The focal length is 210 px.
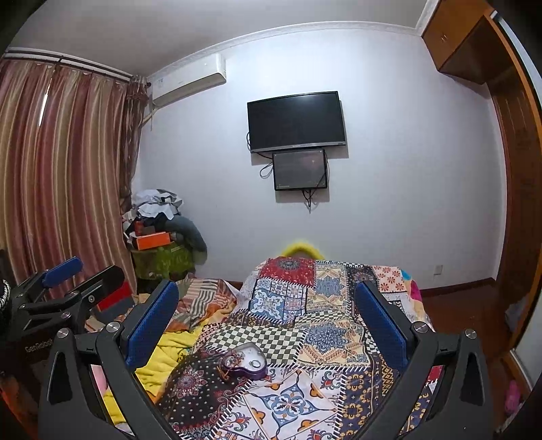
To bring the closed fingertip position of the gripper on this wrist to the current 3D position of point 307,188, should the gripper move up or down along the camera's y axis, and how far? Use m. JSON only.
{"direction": "up", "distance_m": 0.295}

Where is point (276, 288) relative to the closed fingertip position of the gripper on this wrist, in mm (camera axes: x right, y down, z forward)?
(47, 222, 683)

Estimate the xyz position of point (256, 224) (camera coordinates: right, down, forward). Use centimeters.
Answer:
(-6.1, 0.3, 172.2)

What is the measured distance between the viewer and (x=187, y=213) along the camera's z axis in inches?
74.69

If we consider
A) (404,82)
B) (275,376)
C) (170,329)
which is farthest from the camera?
(404,82)

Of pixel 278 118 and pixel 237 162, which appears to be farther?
pixel 237 162

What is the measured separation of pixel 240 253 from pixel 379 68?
2039mm

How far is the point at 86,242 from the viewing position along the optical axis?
1293 mm

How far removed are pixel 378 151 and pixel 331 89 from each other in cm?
60.9

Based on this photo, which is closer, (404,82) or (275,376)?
(275,376)

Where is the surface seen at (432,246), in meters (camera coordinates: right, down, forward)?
(1.388, 0.188, 1.312)

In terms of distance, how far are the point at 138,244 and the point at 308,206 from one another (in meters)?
1.355

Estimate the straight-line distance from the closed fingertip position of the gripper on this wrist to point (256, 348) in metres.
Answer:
0.412

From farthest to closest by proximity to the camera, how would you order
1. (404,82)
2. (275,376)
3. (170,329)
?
1. (404,82)
2. (170,329)
3. (275,376)

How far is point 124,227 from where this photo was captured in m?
1.632

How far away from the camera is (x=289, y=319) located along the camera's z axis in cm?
68.8

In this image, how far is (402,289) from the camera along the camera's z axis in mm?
719

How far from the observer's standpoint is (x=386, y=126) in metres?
1.278

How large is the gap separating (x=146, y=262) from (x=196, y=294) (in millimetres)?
739

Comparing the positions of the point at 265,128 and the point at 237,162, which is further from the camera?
the point at 237,162

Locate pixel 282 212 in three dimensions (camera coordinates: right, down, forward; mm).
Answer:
(141, -90, 1643)

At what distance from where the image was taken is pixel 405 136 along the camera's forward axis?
1241 mm

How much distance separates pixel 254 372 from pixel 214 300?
2.551 feet

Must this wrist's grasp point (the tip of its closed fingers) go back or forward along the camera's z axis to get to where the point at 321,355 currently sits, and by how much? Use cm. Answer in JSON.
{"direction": "forward", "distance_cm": 27.8}

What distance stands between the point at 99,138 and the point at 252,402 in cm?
218.5

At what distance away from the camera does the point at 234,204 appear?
174.7cm

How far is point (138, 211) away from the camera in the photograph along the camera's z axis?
154.5cm
